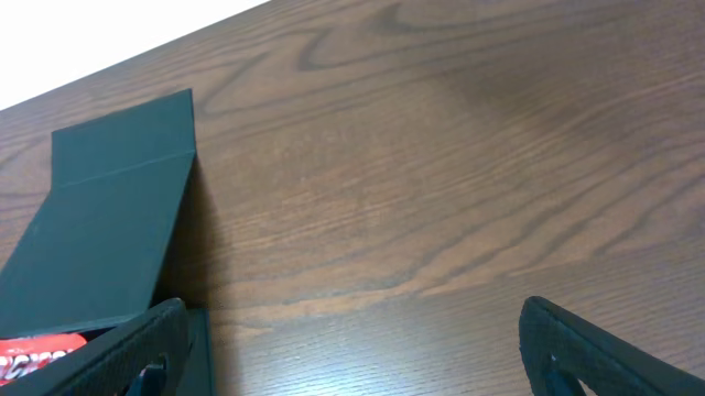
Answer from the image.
Pushing it toward the image centre, which direction does the lid seen at (79,274) go: left or right? Answer: right
If a hand at the photo's centre reaches for the lid seen at (79,274), does it go left or right? Answer: left
